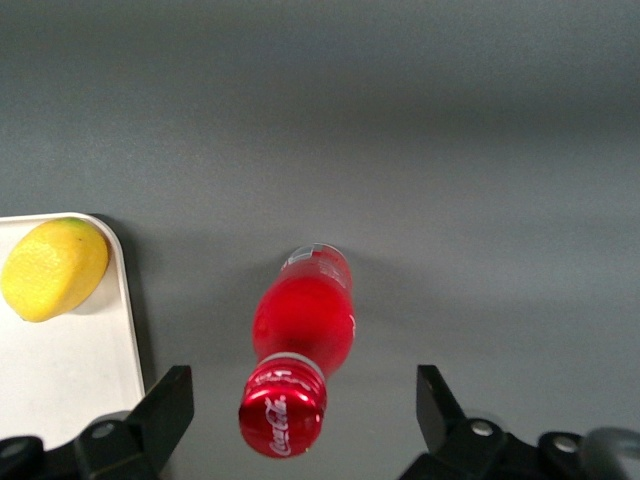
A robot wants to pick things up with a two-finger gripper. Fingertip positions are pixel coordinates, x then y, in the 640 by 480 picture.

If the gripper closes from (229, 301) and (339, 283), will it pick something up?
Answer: No

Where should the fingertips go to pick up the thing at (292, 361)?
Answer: [[226, 362], [353, 390]]

